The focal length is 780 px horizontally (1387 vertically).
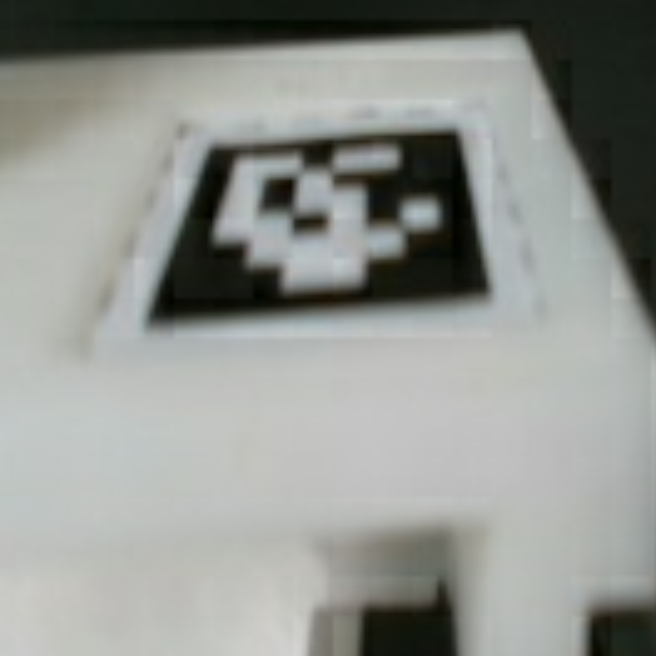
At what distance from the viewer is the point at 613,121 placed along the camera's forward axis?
0.440 feet

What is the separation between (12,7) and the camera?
136 millimetres

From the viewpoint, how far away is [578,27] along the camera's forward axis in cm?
13.1

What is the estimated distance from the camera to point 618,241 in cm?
13.9

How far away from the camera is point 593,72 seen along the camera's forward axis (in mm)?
132
